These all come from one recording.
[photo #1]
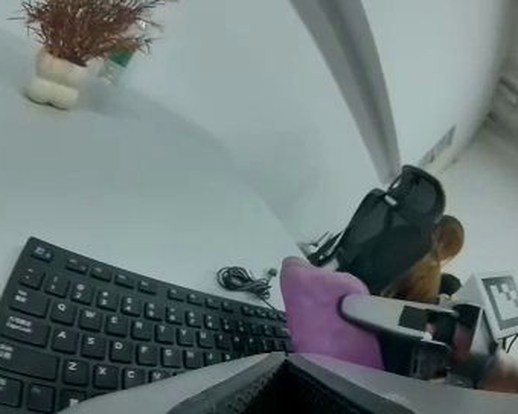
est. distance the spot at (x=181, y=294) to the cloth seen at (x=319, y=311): 5.2 inches
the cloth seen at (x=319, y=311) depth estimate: 7.7 inches
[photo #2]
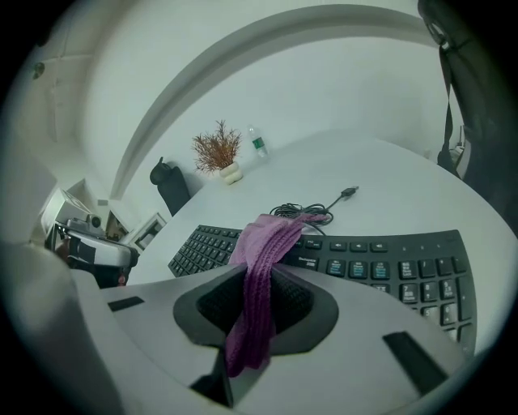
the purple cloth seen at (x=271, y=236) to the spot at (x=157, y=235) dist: 25.6 inches
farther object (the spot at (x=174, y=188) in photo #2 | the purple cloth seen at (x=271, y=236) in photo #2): The spot at (x=174, y=188) in photo #2
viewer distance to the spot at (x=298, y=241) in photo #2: 5.2 inches
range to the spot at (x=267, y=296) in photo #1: 12.8 inches
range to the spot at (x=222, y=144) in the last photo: 18.3 inches
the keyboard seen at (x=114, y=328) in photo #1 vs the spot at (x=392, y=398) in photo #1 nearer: The spot at (x=392, y=398) in photo #1
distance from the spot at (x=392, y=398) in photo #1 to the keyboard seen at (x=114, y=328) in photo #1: 6.7 inches
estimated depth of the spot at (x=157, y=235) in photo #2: 19.2 inches
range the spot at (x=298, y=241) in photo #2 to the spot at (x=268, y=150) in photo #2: 30.0 inches
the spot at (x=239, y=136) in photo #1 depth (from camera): 38.9 inches
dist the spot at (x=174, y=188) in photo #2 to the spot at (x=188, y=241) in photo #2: 36.1 inches
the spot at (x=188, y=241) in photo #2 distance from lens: 10.2 inches
